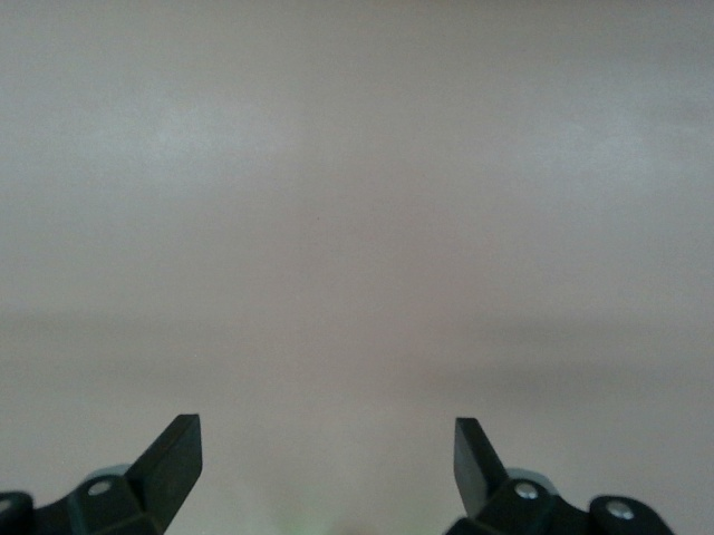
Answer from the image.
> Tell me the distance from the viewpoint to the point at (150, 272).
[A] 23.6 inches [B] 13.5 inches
A
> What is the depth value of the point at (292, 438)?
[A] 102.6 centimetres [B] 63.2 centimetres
B
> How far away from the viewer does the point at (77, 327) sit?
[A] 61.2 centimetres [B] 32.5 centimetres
A
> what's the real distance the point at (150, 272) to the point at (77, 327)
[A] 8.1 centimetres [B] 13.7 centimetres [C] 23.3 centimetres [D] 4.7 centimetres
B
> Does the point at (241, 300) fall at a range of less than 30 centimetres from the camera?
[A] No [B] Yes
A
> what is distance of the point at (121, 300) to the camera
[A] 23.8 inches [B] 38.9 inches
A
